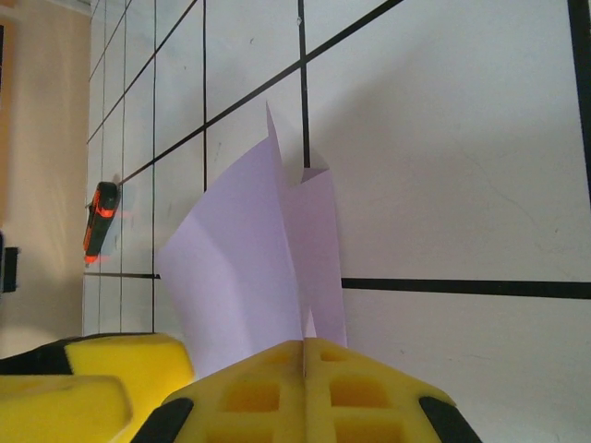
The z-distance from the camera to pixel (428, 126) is 117 millimetres.
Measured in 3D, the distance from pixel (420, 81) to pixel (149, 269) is 275 millimetres.
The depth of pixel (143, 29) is 360 millimetres.
